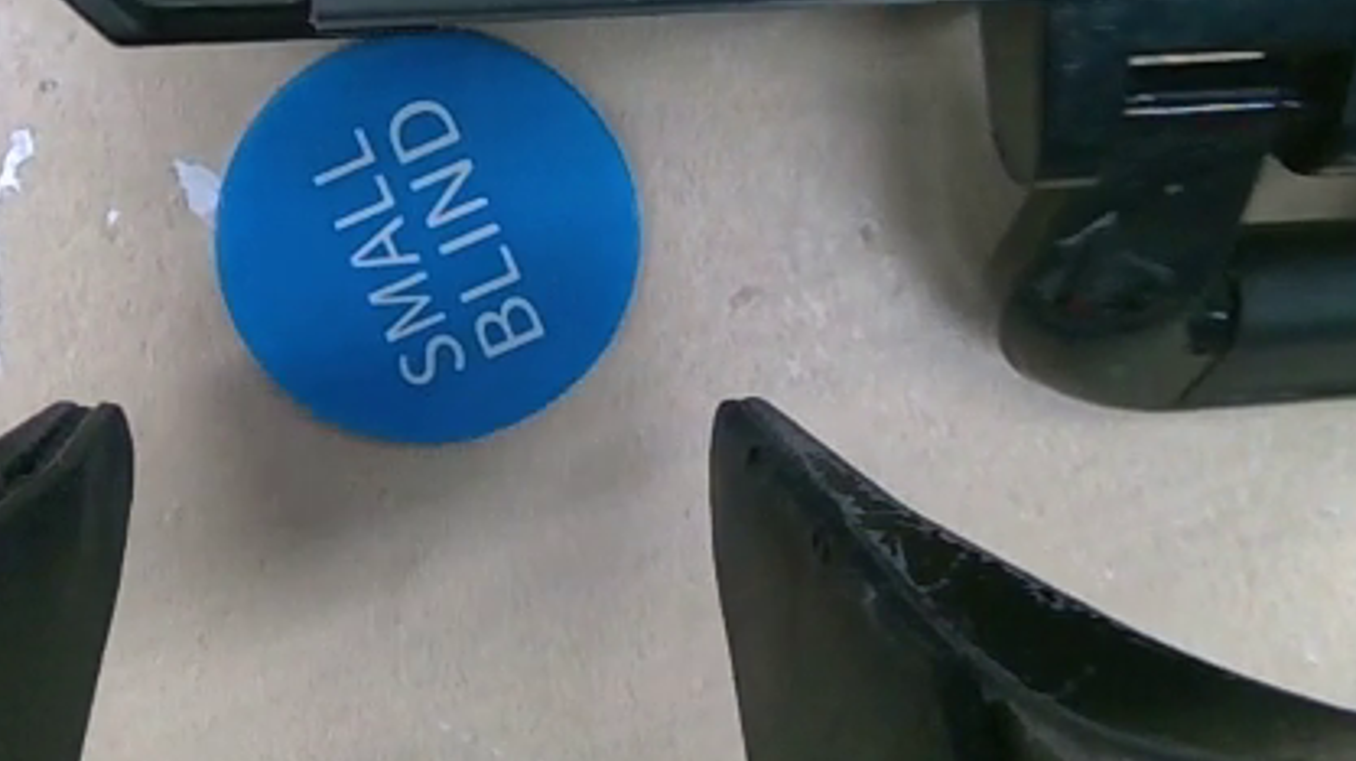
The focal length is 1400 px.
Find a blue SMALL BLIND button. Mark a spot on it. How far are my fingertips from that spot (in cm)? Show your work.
Where the fingertips would meet: pixel (415, 432), depth ~ 14.8 cm
Blue SMALL BLIND button: pixel (424, 200), depth ~ 16.4 cm
Ahead = object depth - fingertip depth = 16.4 - 14.8 = 1.6 cm
Right of the fingertips ~ 0.0 cm
Down from the fingertips ~ -2.4 cm
Total distance = sqrt(ahead**2 + right**2 + down**2) = sqrt(1.6**2 + 0.0**2 + (-2.4)**2) = 2.9 cm
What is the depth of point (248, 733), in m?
0.184
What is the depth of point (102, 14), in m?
0.111
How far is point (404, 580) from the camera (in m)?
0.181
